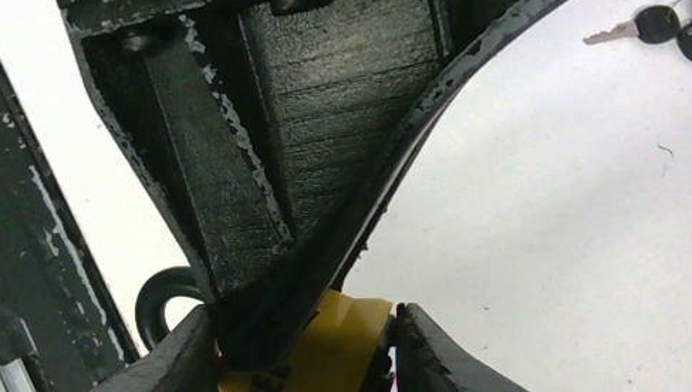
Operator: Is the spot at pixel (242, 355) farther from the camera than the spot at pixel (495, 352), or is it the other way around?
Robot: The spot at pixel (495, 352).
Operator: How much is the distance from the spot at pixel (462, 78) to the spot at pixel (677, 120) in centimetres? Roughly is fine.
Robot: Around 31 cm.
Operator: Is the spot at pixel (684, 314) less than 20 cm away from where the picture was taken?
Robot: Nope.
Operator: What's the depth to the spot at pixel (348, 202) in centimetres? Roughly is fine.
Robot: Around 11 cm.
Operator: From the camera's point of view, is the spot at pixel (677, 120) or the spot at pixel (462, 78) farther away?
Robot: The spot at pixel (677, 120).
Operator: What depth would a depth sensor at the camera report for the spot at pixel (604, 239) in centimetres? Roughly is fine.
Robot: Around 34 cm.
